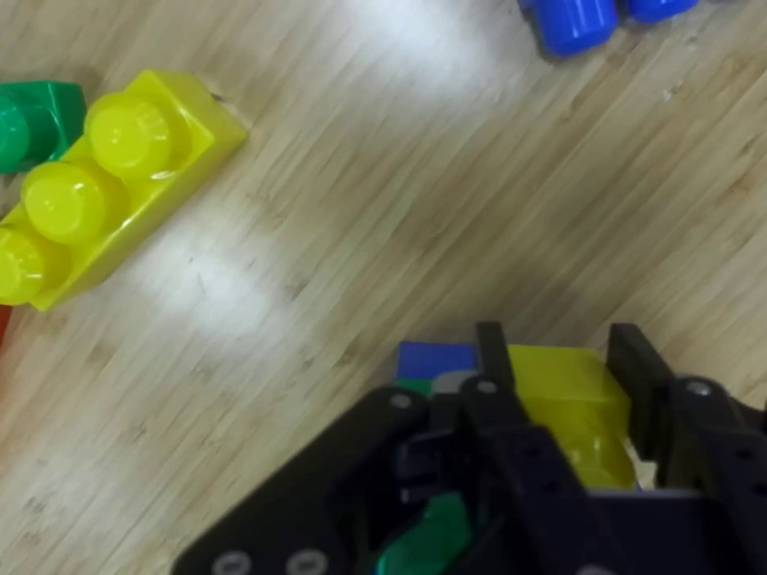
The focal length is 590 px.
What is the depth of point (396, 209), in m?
0.243
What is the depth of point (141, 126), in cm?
17.9
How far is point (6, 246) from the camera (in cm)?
19.0
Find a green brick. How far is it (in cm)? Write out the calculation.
Pixel: (9, 132)
Endpoints: (11, 83), (18, 171)
Apparent span = sqrt((18 - 11)^2 + (171 - 83)^2) = 88 px
Actual span ≈ 3.1 cm
Depth = focal length * actual span / apparent span = 590 * 3.1 / 88 = 20.8 cm
